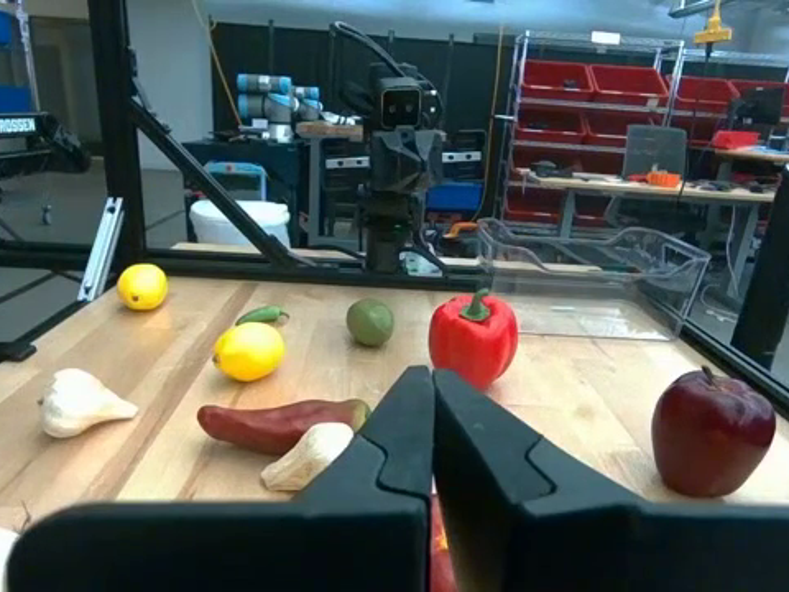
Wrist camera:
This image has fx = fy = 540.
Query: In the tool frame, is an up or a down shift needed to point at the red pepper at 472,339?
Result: down
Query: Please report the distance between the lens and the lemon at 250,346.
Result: 0.468 meters
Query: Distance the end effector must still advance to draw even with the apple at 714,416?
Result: 0.200 meters
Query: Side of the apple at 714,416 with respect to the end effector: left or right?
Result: right
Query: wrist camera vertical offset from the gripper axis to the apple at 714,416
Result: down: 0.138 meters
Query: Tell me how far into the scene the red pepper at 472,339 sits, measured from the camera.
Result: 0.466 meters
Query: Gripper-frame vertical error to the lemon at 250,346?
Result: down: 0.148 meters
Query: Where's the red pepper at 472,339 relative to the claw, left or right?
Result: right
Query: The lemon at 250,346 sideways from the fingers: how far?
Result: left: 0.129 meters
